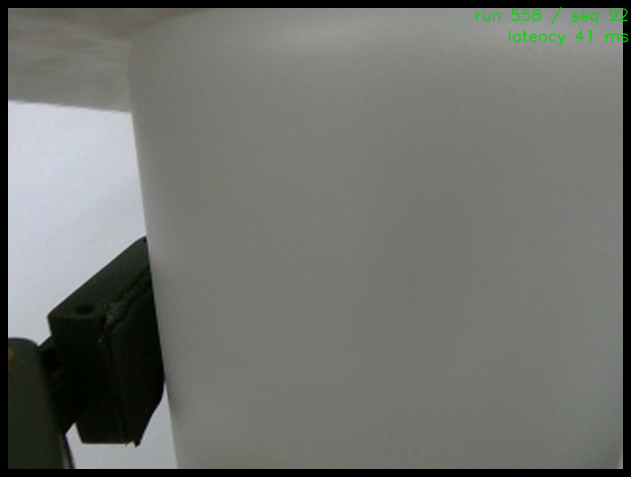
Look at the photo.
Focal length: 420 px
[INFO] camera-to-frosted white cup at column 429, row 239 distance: 5.1 cm
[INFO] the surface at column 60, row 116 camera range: 30.1 cm
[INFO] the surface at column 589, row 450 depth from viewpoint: 6.3 cm
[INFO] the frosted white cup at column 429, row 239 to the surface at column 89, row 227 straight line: 22.5 cm
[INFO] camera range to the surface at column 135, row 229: 22.5 cm
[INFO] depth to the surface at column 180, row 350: 6.9 cm
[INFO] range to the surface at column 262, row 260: 5.5 cm
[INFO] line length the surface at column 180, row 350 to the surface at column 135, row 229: 17.4 cm
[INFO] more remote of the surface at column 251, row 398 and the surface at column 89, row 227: The surface at column 89, row 227
